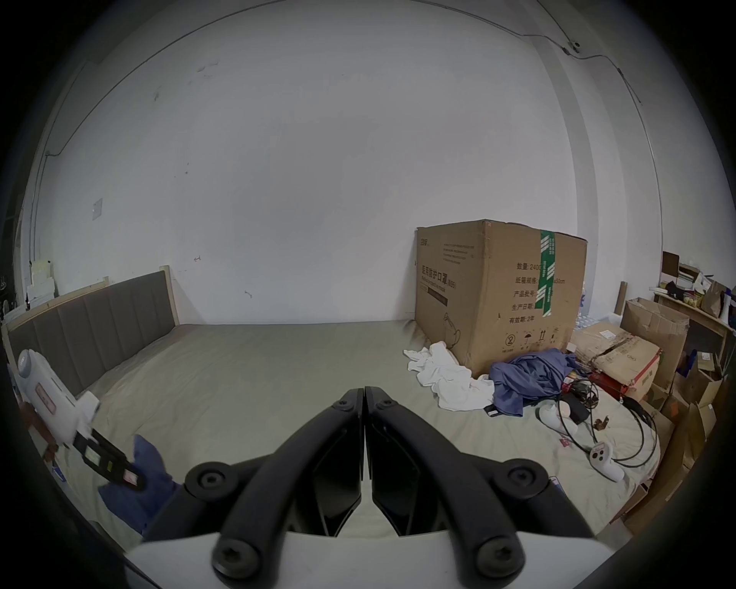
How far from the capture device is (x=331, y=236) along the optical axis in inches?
41.83

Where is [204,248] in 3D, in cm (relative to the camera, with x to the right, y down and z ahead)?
(-93.8, -26.6, 100.6)

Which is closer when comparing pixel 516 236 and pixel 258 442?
pixel 258 442

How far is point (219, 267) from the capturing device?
1042 mm

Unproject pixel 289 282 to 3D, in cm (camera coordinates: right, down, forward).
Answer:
(-41.2, -6.9, 109.9)

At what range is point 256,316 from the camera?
112.8 cm

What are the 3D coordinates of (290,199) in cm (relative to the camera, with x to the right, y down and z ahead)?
(-39.4, -48.3, 99.8)

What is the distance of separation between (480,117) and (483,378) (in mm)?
1423

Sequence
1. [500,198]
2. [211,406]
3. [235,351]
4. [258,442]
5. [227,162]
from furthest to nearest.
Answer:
[500,198] > [227,162] > [235,351] > [211,406] > [258,442]

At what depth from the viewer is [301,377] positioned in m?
0.663

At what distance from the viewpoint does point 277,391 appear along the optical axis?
1.908 feet

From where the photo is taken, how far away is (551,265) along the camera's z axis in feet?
1.764

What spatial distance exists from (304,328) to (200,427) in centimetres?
71.8

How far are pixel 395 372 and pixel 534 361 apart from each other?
45.8 cm

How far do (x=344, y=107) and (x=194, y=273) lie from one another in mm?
1273

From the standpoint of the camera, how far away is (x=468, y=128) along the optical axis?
94.2 centimetres

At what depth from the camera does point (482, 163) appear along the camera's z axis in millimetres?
1005

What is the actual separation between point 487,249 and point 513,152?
1096mm

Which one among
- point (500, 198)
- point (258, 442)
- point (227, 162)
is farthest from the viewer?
point (500, 198)

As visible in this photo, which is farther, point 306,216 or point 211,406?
point 306,216

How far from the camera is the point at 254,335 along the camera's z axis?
0.957 meters

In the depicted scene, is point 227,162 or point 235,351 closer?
point 235,351

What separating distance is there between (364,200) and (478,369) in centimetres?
90.2
